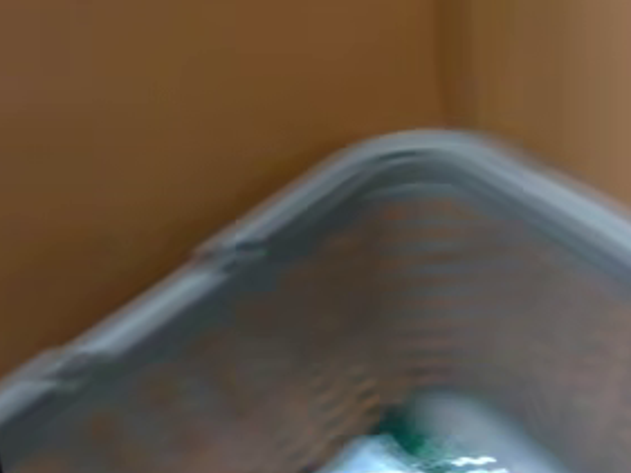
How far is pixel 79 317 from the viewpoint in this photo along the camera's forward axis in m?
0.549

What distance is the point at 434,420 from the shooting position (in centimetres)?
59.1

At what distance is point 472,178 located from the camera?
43.5 centimetres

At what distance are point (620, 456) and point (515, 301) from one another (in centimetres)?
12.2

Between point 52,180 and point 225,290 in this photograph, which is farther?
point 52,180

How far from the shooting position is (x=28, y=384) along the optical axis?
1.279 feet

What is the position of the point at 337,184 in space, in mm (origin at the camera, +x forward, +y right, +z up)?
(446, 15, 32)

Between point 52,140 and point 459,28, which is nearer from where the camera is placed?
point 52,140

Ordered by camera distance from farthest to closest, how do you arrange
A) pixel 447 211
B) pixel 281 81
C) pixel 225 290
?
pixel 281 81 > pixel 447 211 > pixel 225 290

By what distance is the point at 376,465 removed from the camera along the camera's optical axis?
571mm

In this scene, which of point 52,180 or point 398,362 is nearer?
point 52,180

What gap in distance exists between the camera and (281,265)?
443 millimetres

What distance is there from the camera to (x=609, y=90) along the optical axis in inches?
24.34

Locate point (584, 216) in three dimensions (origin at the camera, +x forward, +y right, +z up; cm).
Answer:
(38.8, 14.8, 1.1)

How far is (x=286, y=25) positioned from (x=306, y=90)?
0.058m

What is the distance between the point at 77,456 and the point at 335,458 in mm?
220

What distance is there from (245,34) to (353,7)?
0.097 metres

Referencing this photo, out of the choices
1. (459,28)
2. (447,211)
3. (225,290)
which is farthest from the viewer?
(459,28)

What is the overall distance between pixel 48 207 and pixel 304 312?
0.602ft

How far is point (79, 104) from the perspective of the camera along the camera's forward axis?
477 mm

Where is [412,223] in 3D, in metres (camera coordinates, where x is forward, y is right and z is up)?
(0.482, 0.065, 0.009)

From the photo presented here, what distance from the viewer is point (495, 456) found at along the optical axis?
0.563 m

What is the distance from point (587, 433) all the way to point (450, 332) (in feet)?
0.397
